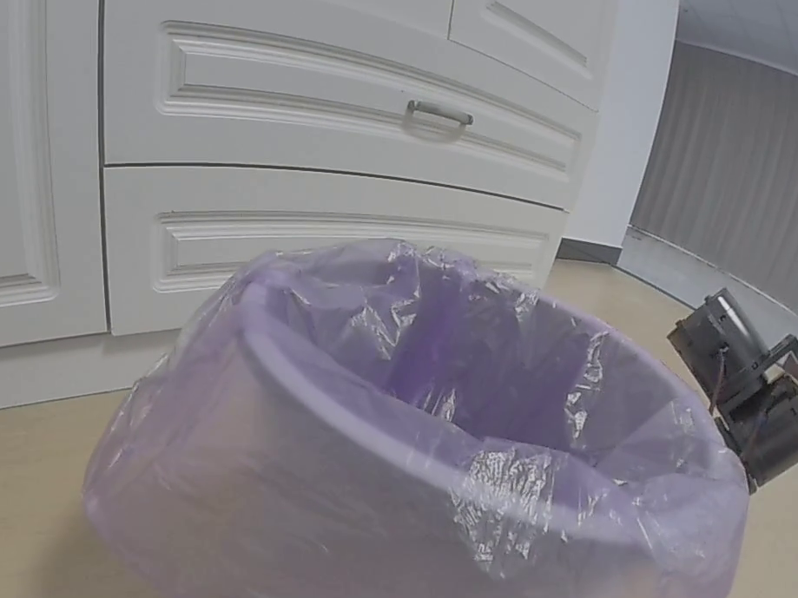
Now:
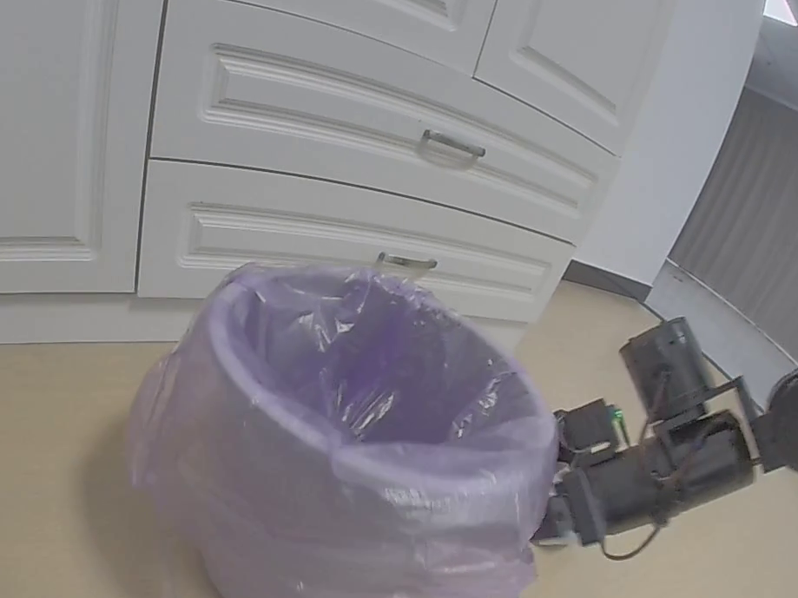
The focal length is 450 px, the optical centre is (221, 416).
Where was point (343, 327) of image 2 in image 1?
[404, 320]
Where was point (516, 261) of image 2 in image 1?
[515, 237]
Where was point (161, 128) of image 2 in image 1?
[114, 129]
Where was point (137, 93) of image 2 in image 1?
[81, 90]
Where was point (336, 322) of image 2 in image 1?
[393, 315]
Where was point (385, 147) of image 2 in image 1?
[370, 125]
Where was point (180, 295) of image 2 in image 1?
[162, 327]
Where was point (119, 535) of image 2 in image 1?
out of view
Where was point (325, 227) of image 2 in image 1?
[315, 225]
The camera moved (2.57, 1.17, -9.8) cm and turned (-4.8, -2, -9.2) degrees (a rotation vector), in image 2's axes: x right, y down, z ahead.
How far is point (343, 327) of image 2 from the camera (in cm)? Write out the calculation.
Match in image 1: (404, 320)
Lens distortion: too large to triangulate
Depth ≈ 35.2 cm
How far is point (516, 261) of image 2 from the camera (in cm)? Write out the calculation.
Match in image 1: (515, 237)
Lens distortion: too large to triangulate
Depth ≈ 68.5 cm
